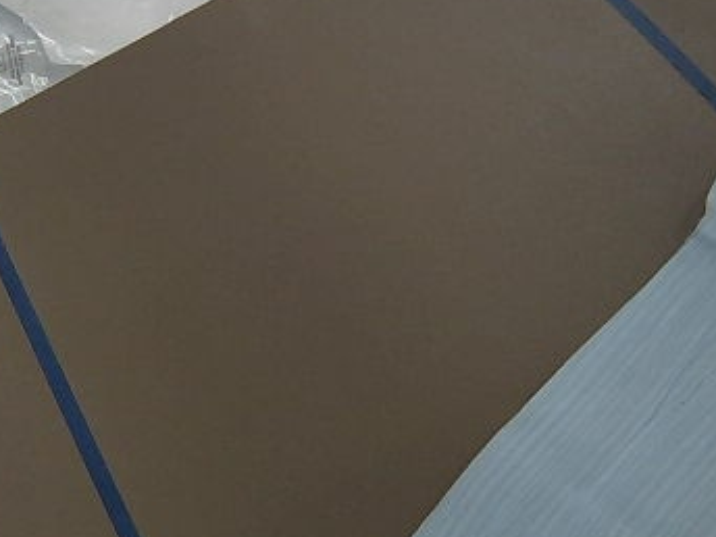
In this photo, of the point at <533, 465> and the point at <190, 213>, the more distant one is the point at <190, 213>.
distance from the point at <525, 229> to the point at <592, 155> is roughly 2.4 inches
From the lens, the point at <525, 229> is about 21.5 inches away.
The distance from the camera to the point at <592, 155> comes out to 22.1 inches.
